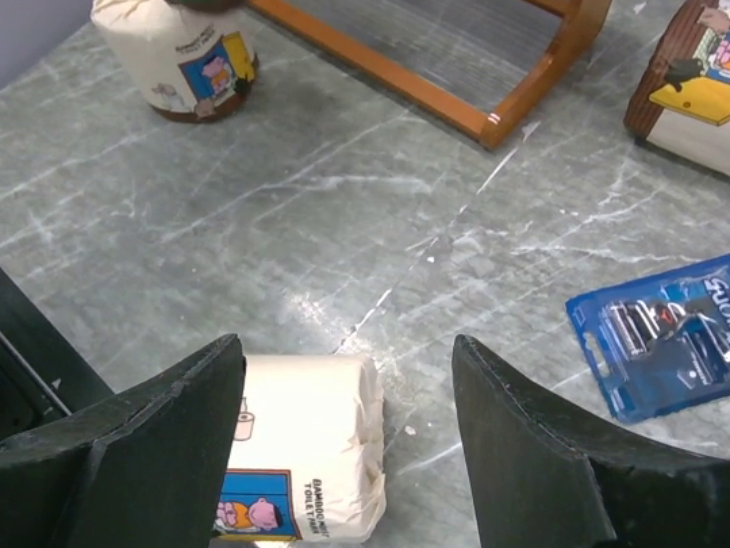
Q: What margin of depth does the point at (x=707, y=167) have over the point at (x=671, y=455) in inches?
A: roughly 15.4in
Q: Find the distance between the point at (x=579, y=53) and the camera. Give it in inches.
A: roughly 20.2in
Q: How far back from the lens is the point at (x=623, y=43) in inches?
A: roughly 20.8in
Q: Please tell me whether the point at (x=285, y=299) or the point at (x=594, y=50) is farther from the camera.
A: the point at (x=594, y=50)
